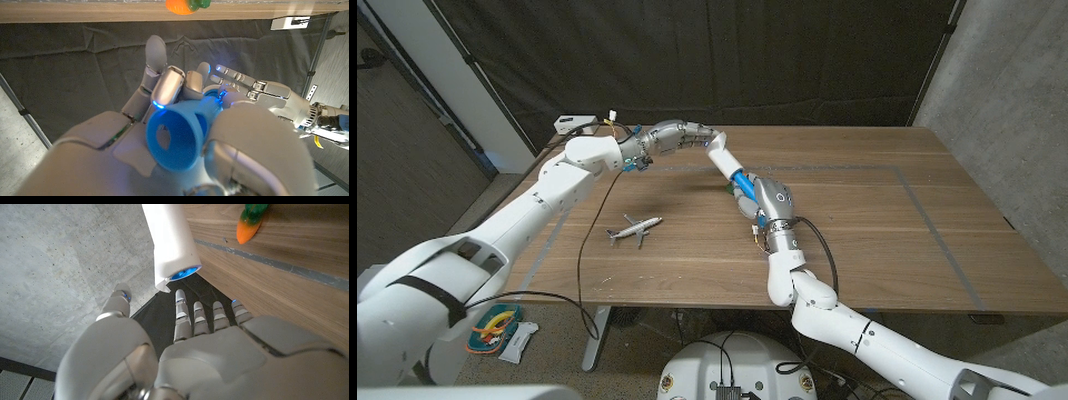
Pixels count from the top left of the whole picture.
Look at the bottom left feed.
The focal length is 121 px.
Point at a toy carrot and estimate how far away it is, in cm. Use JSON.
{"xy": [248, 223], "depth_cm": 21.3}
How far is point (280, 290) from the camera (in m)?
0.274
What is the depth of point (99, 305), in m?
0.900
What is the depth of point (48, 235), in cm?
68.3
